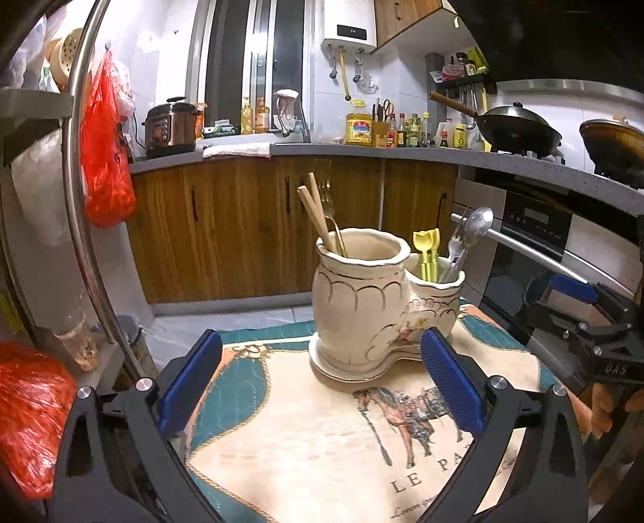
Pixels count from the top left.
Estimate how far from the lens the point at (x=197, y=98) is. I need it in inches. 49.4
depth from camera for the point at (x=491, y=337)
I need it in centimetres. 29.8
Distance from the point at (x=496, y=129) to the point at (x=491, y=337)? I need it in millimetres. 715
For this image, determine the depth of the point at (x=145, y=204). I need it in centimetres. 86.8
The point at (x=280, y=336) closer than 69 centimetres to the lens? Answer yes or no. Yes
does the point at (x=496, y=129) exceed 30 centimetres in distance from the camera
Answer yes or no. Yes
